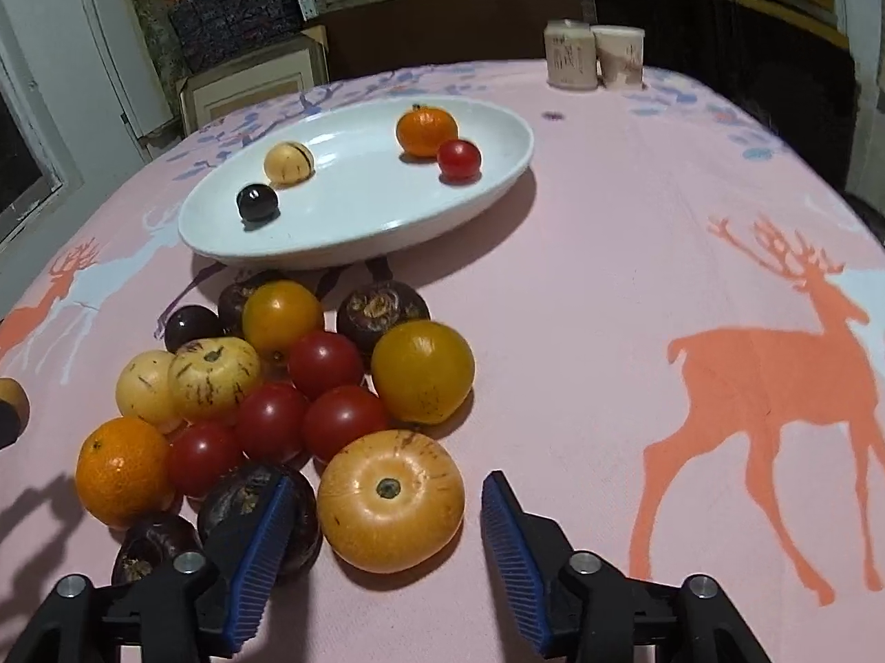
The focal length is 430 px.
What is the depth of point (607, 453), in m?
0.134
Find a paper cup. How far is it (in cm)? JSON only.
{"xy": [618, 42], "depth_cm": 33.5}
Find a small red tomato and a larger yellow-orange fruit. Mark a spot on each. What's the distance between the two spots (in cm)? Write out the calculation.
Small red tomato: at (343, 415), depth ~ 14.1 cm
Larger yellow-orange fruit: at (120, 477), depth ~ 13.3 cm
Gap across the image ~ 8.9 cm
Depth gap = 14.1 - 13.3 = 0.8 cm
Straight-line distance = sqrt(gap across the image**2 + depth gap**2) = sqrt(8.9**2 + 0.8**2) = 8.9 cm
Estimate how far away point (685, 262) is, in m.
0.182
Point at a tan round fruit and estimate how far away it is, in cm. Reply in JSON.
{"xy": [212, 375], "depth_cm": 15.4}
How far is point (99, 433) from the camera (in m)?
0.142
